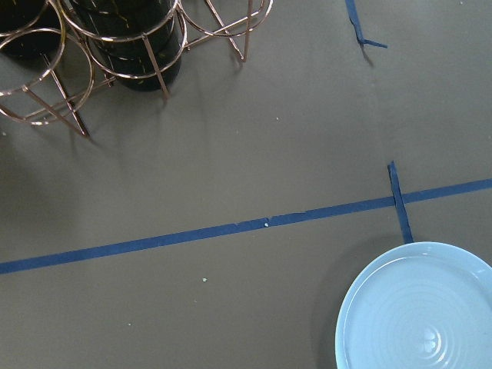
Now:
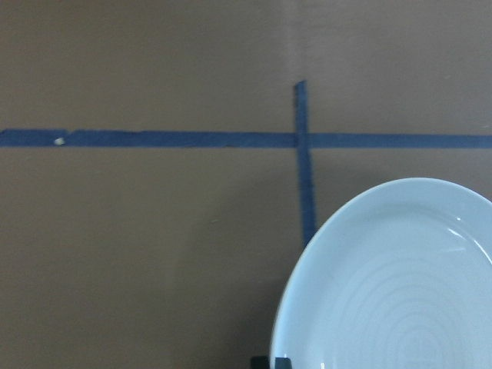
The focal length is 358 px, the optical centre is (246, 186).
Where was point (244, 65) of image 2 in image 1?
[355, 159]
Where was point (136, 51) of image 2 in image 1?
[293, 164]
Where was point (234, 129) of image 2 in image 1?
[356, 200]
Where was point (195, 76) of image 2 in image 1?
[328, 172]
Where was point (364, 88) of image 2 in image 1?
[432, 157]
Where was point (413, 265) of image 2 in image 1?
[478, 270]
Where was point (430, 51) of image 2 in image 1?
[475, 120]
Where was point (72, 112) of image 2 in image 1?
[268, 207]
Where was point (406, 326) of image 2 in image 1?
[478, 306]
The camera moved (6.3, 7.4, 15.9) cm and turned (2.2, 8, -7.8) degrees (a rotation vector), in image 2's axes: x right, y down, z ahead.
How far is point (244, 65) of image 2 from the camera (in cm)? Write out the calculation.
Same point in image 1: (355, 159)
Lens distortion: small
Corrected for the turn = (355, 159) rotated by (-2.2, -8, 7.8) degrees = (304, 185)
Shift in y = 185 - 65 = 120 px
Pixels from centre = 185 - 186 = -1 px
Depth = (focal length * move down - pixels from centre * move ahead) / shift = (358 * 7.4 - (-1) * 15.9) / 120 = (2649.2 - (-15.9)) / 120 = 2665.1 / 120 = 22.2 cm
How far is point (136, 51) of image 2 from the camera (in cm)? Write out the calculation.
Same point in image 1: (293, 164)
Lens distortion: small
Corrected for the turn = (293, 164) rotated by (-2.2, -8, 7.8) degrees = (244, 181)
Shift in y = 181 - 51 = 130 px
Pixels from centre = 181 - 186 = -5 px
Depth = (focal length * move down - pixels from centre * move ahead) / shift = (358 * 7.4 - (-5) * 15.9) / 130 = (2649.2 - (-79.5)) / 130 = 2728.7 / 130 = 21.0 cm
